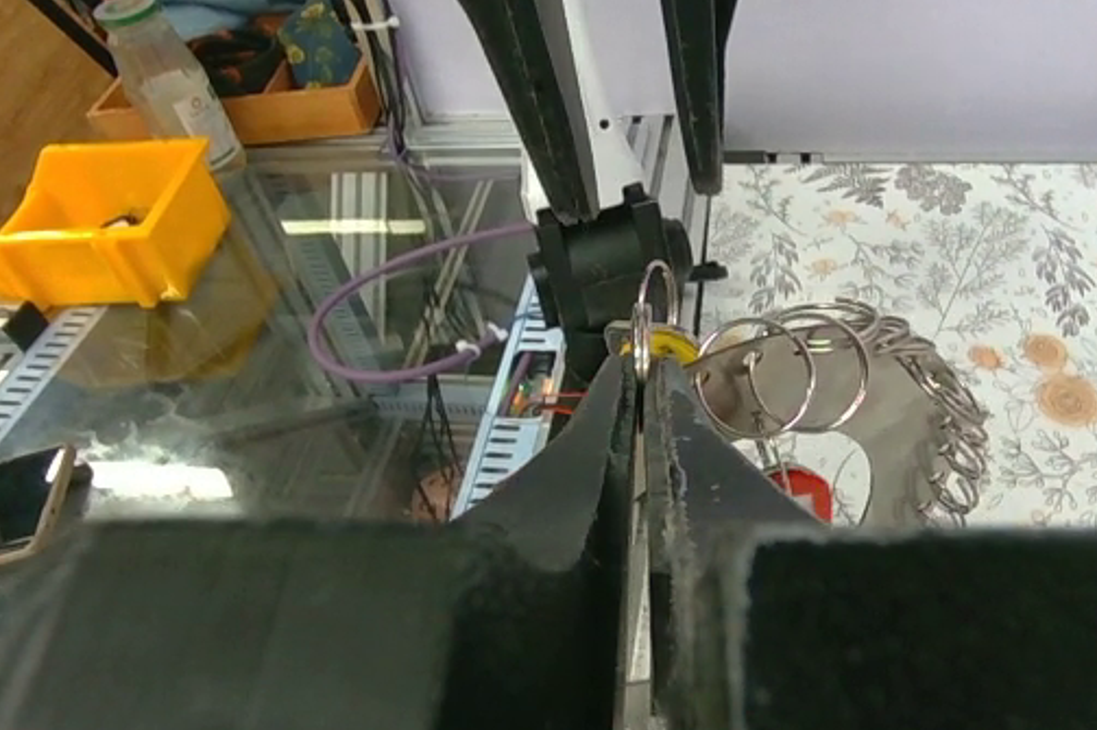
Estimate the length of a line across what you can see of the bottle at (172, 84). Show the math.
Real size ~ 6.3 cm
Edge pixels: (133, 104), (201, 70)
Size in the image = sqrt((201 - 133)**2 + (104 - 70)**2) = 76 px
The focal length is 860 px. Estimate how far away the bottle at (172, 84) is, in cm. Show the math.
Distance = focal length * real size / size in the image = 860 * 6.3 / 76 = 71.3 cm
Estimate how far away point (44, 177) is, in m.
0.70
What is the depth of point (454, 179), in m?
0.76
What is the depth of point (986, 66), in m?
0.72
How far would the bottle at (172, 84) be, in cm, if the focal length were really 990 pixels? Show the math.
Distance = focal length * real size / size in the image = 990 * 6.3 / 76 = 82.1 cm
